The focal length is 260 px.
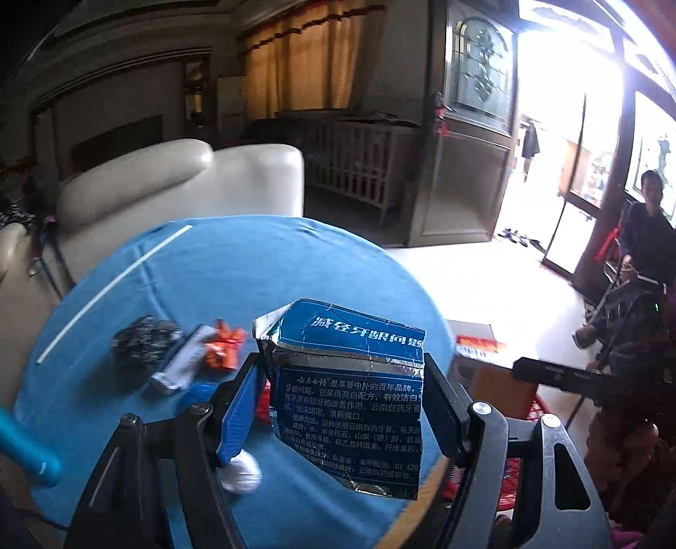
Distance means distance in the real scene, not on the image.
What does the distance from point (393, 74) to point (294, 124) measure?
3.632ft

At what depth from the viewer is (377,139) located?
169.9 centimetres

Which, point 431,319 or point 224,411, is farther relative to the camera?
point 431,319

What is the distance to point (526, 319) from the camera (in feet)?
4.338

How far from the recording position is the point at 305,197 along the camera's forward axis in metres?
2.489

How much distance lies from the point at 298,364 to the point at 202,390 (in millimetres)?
187

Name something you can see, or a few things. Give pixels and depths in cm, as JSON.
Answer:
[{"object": "blue-clothed table", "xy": [219, 270], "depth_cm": 48.9}, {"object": "cream armchair", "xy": [177, 181], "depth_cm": 60.2}]

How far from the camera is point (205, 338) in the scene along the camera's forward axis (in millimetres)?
331

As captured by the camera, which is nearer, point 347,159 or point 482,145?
point 482,145

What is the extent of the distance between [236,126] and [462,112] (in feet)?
12.142

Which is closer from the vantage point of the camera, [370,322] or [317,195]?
[370,322]

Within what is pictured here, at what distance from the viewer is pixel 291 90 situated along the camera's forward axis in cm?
266.4

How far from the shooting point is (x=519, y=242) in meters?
2.185

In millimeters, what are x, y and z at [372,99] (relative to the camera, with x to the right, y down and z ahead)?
(355, -1959, 2122)

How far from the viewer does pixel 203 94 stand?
2.946 m

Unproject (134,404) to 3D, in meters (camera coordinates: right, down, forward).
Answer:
(-0.276, 0.156, 0.244)

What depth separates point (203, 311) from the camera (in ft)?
1.299

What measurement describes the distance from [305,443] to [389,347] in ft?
0.183
